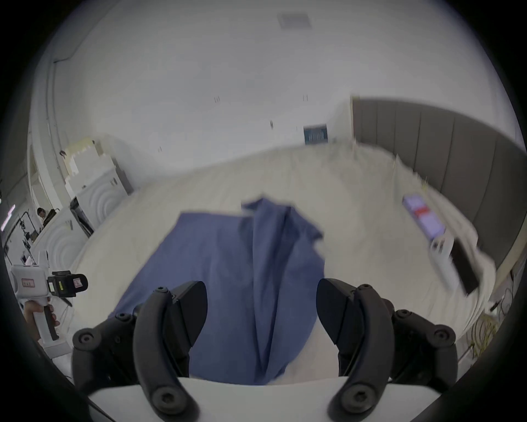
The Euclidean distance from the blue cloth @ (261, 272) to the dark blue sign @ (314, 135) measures 42 in.
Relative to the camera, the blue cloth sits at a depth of 11 in.
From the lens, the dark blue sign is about 40 in away.
